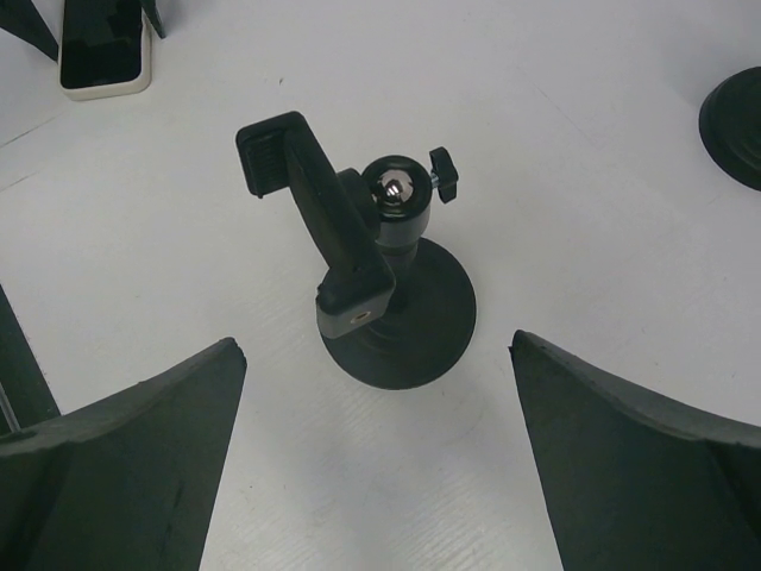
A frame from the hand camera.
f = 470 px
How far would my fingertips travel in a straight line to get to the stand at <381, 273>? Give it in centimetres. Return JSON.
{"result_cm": 2.4}

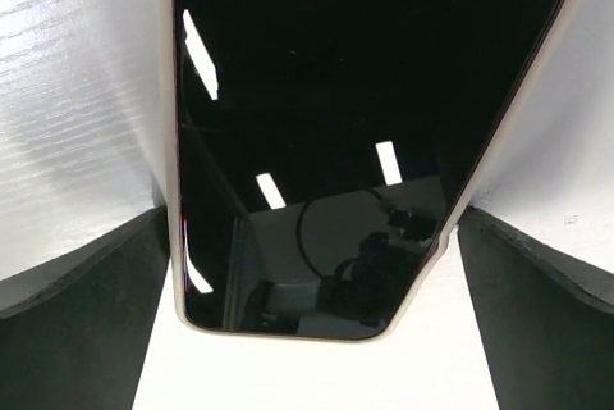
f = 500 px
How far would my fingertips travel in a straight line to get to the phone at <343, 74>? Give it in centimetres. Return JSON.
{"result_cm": 6.2}

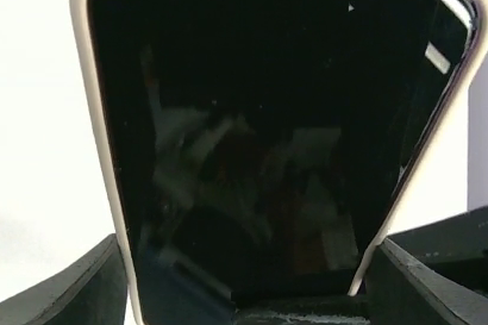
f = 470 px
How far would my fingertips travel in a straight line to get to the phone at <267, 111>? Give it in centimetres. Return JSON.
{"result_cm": 6.5}

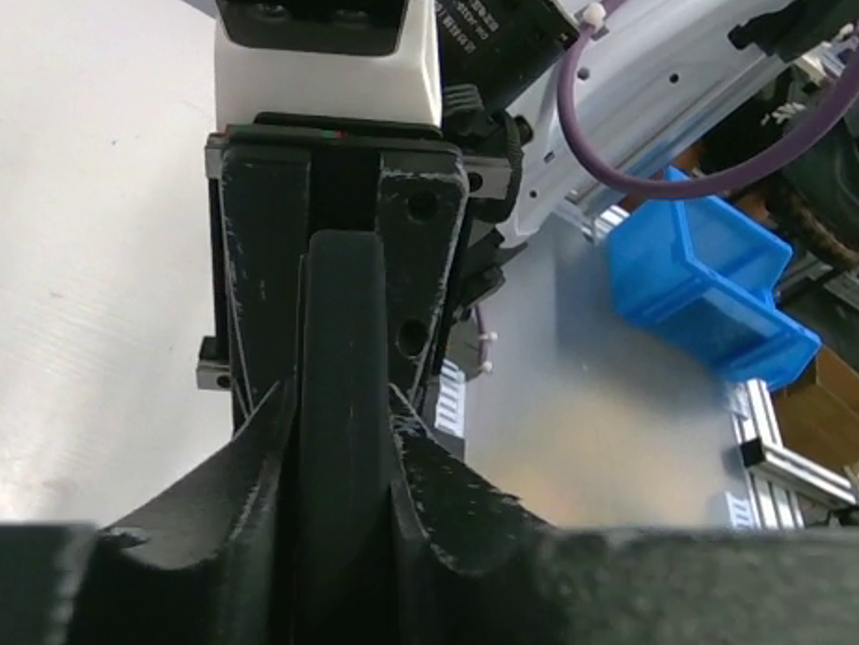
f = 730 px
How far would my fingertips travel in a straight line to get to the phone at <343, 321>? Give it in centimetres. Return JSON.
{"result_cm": 4.3}

